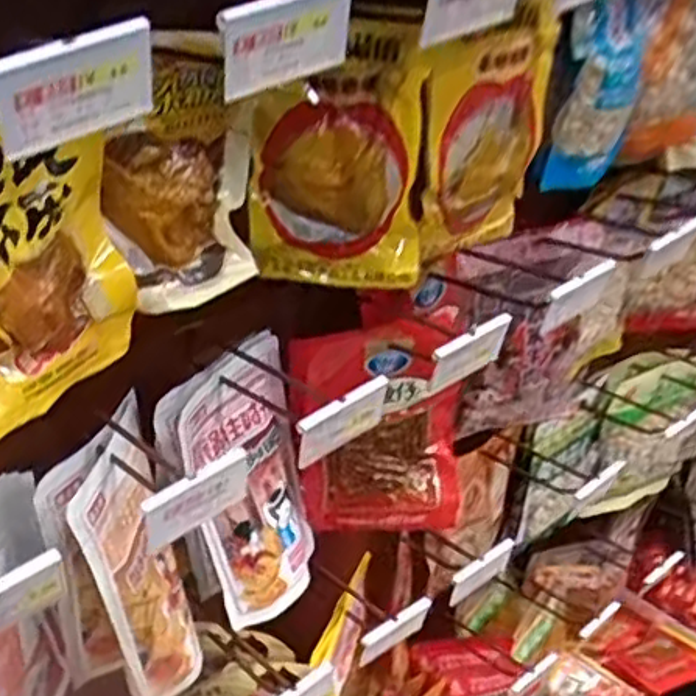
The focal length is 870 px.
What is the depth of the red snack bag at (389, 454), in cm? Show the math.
Endpoints: (384, 323), (384, 530)
Actual span ≈ 19.5 cm
Span in pixels = 530 - 323 = 207 px
Distance from the camera = focal length * actual span / span in pixels = 870 * 19.5 / 207 = 82.0 cm
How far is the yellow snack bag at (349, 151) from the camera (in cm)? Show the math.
Endpoints: (358, 13), (344, 288)
Actual span ≈ 21.2 cm
Span in pixels = sqrt((358 - 344)^2 + (288 - 13)^2) = 275 px
Distance from the camera = focal length * actual span / span in pixels = 870 * 21.2 / 275 = 67.1 cm
